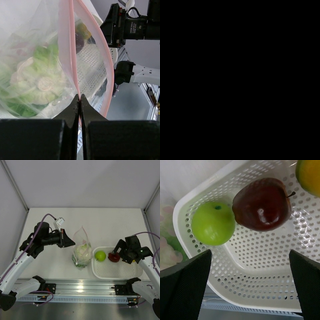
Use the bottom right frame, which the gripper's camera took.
Q1. what is distance of the dark red apple at pixel x=262, y=203 to the camera
Answer in m. Number only.
A1. 0.166

Q2. I want to know how far the basket at pixel x=259, y=260 is from the camera. Answer in m. Number only.
A2. 0.302

Q3. In the real world, how wide is the dark red apple at pixel x=262, y=203 (m)? Number only.
A3. 0.079

